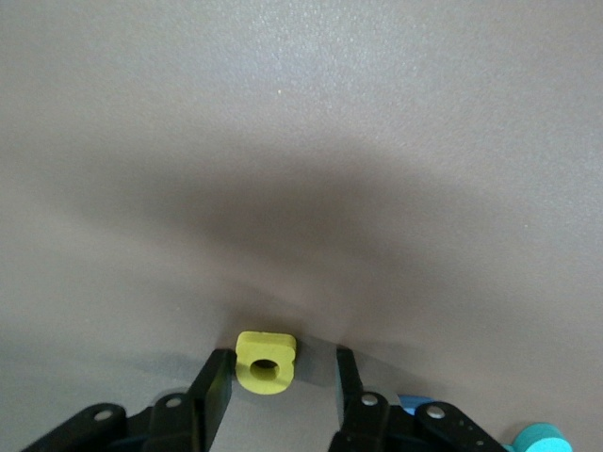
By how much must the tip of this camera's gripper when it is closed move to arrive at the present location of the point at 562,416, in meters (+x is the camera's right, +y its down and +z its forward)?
(0.127, 0.023, 0.000)

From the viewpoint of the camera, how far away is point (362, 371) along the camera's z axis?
157mm

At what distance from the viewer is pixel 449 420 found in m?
0.10

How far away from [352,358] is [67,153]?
13.2 cm

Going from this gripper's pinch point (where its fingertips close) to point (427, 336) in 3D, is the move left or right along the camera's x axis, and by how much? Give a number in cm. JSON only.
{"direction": "right", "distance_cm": 6.2}

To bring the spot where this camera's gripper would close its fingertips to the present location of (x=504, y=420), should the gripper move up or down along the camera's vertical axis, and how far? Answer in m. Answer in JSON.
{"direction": "down", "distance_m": 0.025}

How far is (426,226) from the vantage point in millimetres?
138

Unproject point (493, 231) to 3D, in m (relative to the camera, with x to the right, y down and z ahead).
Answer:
(0.072, 0.000, 0.139)

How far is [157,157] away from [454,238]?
0.11 meters

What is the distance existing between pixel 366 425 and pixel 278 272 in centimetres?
6.4

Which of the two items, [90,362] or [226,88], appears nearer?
[226,88]

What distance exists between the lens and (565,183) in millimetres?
134

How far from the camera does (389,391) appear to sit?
0.524 ft

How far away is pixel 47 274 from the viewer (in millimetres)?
143

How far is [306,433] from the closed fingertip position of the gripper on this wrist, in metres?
0.03

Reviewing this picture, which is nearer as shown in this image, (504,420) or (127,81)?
(127,81)

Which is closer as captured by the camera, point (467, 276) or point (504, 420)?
point (467, 276)

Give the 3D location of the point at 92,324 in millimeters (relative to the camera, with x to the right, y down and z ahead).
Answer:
(-88, 39, 150)

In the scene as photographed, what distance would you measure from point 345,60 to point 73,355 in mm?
161

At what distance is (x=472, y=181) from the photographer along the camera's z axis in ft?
0.44

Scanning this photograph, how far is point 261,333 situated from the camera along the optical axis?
15.1 centimetres

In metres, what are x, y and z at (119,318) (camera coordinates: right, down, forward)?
(-0.076, 0.036, 0.149)

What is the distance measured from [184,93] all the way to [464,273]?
12.4 cm

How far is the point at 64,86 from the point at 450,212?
0.472 feet

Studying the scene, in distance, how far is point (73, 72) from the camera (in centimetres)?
12.2
